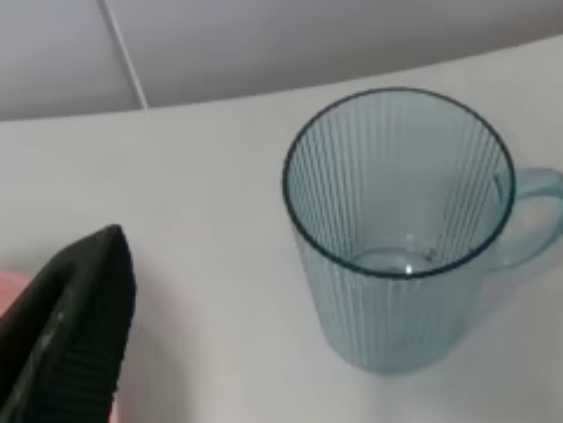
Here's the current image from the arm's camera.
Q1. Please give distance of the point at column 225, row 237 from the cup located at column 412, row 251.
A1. distance from the point at column 225, row 237 to the cup located at column 412, row 251 is roughly 0.096 m

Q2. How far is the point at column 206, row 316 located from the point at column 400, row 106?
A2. The straight-line distance between the point at column 206, row 316 and the point at column 400, row 106 is 0.143 m.

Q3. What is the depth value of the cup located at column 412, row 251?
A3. In this image, the depth of the cup located at column 412, row 251 is roughly 0.364 m.

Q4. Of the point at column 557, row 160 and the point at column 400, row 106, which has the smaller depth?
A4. Of the two, the point at column 557, row 160 and the point at column 400, row 106, the one nearest the camera is the point at column 400, row 106.

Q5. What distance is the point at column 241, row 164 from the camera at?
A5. The distance between the lens and the point at column 241, row 164 is 0.418 m.

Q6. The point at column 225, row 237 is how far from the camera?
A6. Measured from the camera, the point at column 225, row 237 is 0.392 m away.

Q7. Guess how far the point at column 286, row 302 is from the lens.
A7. Measured from the camera, the point at column 286, row 302 is 0.366 m away.

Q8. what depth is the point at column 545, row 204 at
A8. The point at column 545, row 204 has a depth from the camera of 0.379 m.

